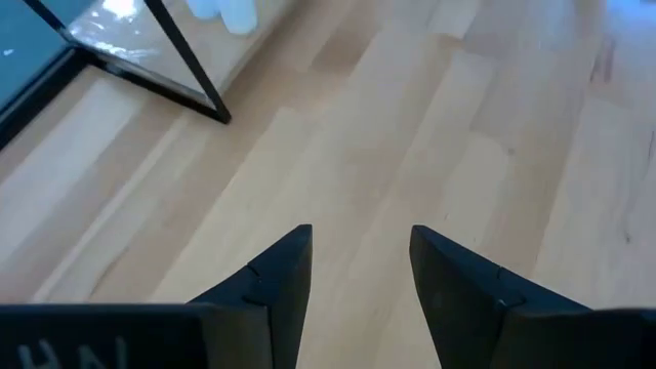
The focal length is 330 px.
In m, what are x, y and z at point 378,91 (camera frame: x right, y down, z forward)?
(0.052, -0.104, 0.360)

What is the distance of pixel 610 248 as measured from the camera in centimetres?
28.5

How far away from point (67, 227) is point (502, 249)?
40.4 cm

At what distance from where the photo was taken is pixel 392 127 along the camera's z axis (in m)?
0.342

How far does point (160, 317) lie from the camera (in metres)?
0.035

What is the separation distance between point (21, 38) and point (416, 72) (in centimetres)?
46.4

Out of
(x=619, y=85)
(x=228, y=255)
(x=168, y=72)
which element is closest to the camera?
(x=228, y=255)

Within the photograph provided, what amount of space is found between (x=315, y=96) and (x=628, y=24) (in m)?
0.375

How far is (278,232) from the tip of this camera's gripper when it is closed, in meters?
0.204

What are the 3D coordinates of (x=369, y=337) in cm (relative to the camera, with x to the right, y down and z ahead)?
(3.1, 12.1, 26.6)

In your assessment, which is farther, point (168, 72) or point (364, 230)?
point (168, 72)

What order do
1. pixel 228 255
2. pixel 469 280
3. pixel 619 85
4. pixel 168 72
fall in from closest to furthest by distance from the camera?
pixel 469 280 < pixel 228 255 < pixel 168 72 < pixel 619 85

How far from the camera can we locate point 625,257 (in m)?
0.281

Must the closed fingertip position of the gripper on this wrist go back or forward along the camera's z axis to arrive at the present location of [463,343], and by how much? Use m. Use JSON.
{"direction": "back", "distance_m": 0.040}

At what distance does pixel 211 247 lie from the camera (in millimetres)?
301

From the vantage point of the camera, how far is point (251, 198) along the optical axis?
31.8 cm

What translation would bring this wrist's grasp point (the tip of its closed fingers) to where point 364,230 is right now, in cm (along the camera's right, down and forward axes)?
(2.0, 2.0, 19.2)

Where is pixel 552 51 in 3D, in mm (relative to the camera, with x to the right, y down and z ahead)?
(252, -154, 372)

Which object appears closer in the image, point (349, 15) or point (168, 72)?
point (168, 72)

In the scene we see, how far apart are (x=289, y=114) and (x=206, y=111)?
8.9 centimetres

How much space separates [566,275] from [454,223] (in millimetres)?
99

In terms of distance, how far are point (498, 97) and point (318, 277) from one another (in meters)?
0.264

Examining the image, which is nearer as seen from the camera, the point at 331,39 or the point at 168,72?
the point at 168,72

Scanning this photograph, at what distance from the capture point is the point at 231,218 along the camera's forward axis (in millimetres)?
311

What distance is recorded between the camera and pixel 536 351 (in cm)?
4.8

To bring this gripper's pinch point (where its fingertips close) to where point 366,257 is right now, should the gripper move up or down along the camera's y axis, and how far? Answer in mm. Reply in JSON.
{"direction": "down", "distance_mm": 43}

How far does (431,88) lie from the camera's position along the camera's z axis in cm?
35.9
